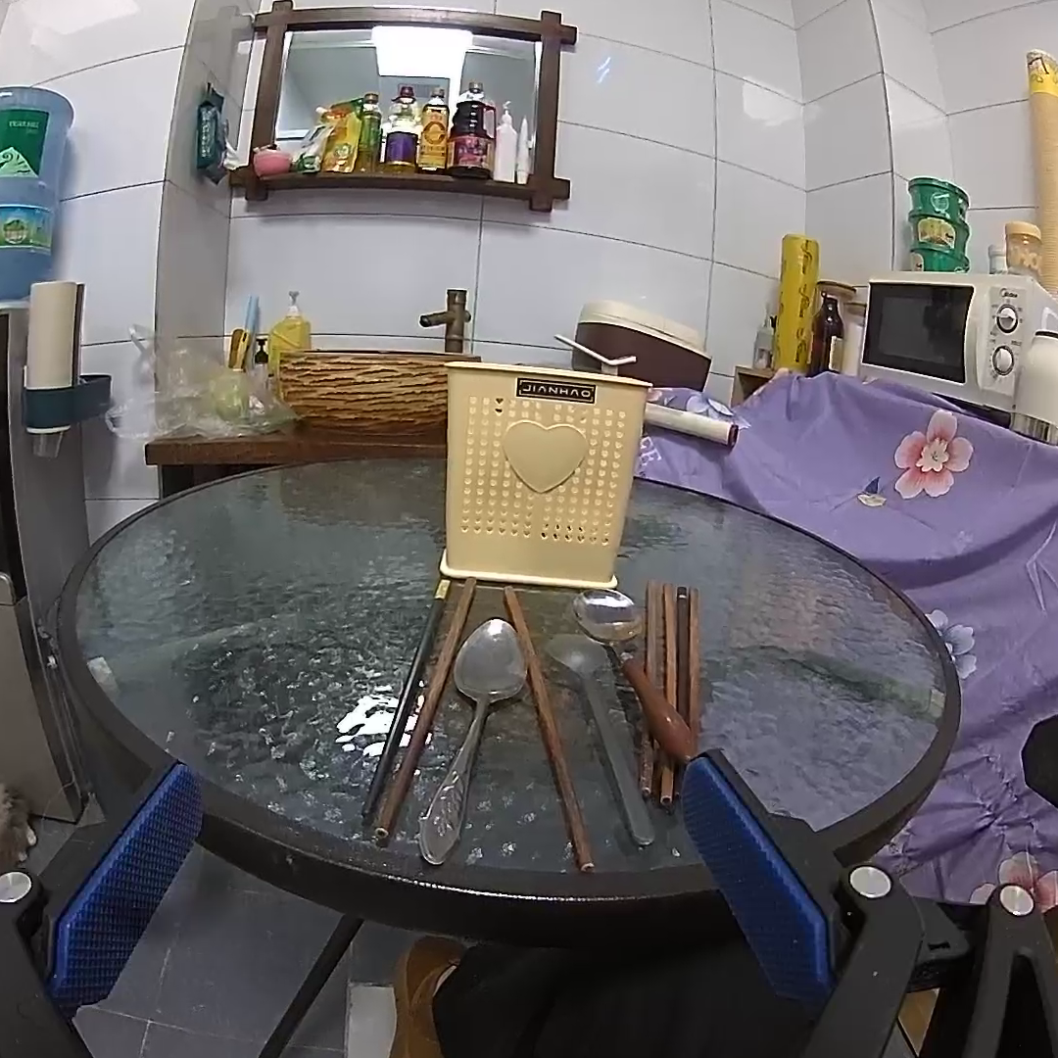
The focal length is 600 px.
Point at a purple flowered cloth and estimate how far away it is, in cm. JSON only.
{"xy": [932, 500], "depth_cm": 68.5}
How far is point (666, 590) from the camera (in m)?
0.430
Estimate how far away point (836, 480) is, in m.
0.858
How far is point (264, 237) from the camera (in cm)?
120.1
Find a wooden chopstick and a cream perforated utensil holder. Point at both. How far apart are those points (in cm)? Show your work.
Wooden chopstick: at (512, 601), depth ≈ 40.0 cm
Cream perforated utensil holder: at (545, 447), depth ≈ 40.0 cm
Difference across the image ≈ 10.8 cm
Depth difference = 40.0 - 40.0 = 0.0 cm
Total distance = √(difference across the image² + depth difference²) = √(10.8² + 0.0²) = 10.8 cm
